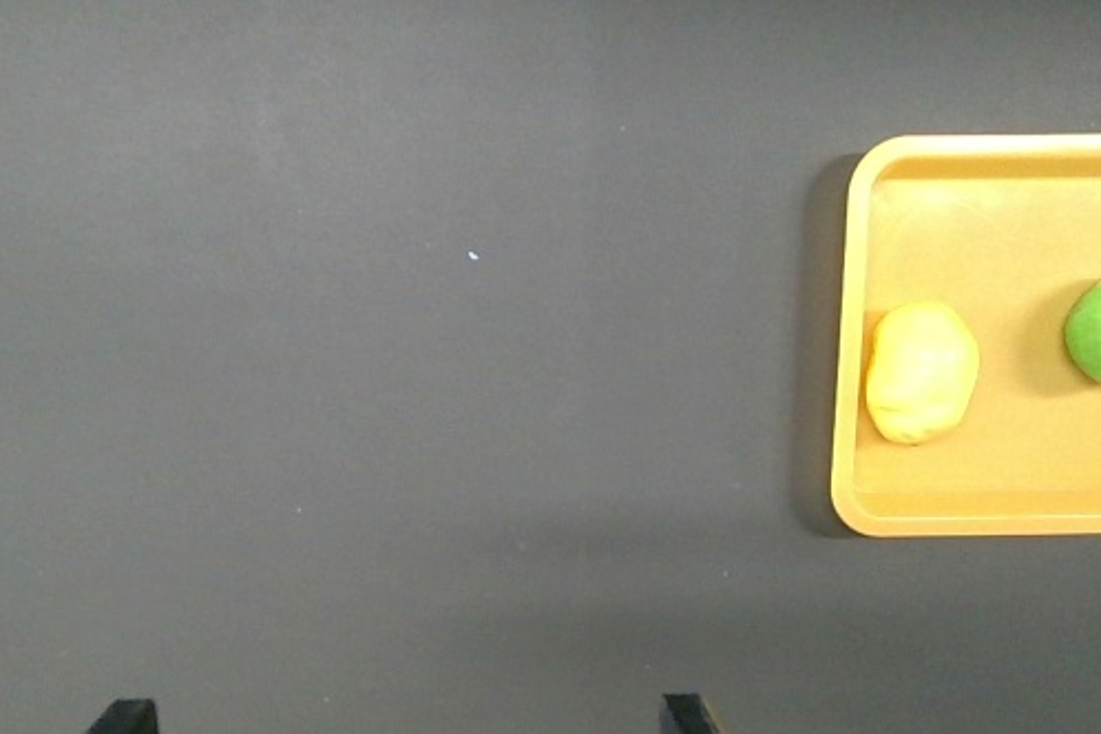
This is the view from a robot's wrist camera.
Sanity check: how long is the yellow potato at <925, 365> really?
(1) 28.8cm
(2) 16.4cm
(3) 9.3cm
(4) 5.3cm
3
